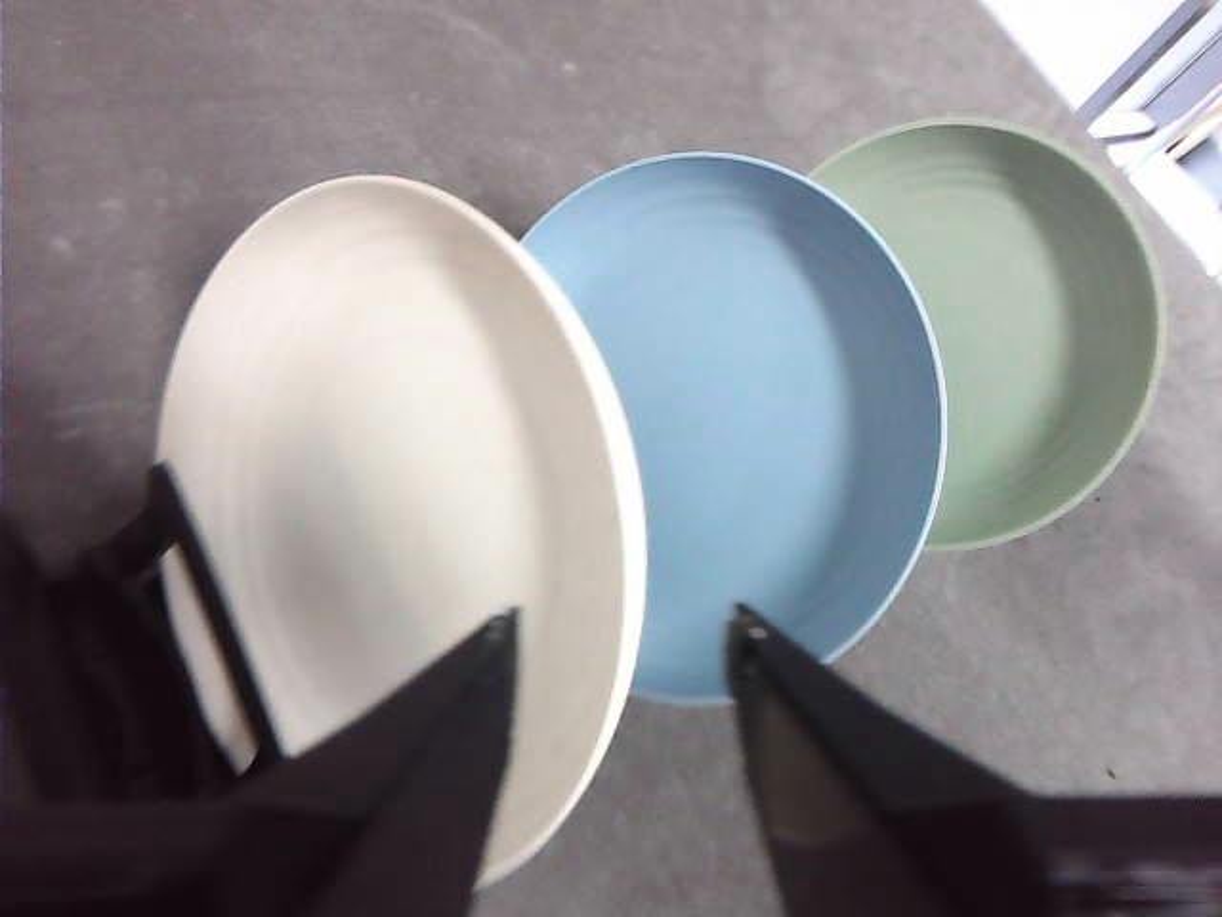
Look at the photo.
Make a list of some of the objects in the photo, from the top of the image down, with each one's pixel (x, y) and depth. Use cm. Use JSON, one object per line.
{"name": "green bowl", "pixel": [1039, 289], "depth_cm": 39.0}
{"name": "blue bowl", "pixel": [776, 369], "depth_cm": 32.4}

